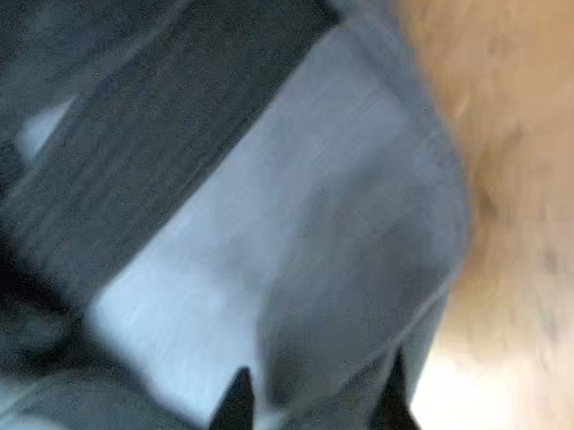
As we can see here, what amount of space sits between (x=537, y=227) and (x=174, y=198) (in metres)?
0.102

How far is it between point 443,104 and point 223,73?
0.208 ft

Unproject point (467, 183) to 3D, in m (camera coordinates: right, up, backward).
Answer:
(0.053, 0.009, -0.104)

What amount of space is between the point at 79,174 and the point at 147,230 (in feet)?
0.081

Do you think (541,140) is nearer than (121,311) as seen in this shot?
Yes

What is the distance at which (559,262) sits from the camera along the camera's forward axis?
99 millimetres

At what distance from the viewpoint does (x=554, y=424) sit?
0.107 meters

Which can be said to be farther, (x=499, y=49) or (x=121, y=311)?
(x=121, y=311)

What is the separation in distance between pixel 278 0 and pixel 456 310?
0.100 m

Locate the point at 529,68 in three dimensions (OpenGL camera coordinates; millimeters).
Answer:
(65, 37, -93)

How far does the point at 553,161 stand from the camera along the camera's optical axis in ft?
0.312

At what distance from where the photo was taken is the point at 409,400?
0.378ft

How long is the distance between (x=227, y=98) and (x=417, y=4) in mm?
60

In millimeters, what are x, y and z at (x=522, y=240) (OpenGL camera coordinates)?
(66, -6, -102)

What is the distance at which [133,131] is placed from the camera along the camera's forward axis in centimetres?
10.2

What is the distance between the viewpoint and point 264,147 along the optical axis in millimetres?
104

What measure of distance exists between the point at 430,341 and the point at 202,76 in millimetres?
100

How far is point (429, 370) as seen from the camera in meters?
0.119

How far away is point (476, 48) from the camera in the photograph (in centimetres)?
9.7

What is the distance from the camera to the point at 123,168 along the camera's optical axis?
0.105 meters
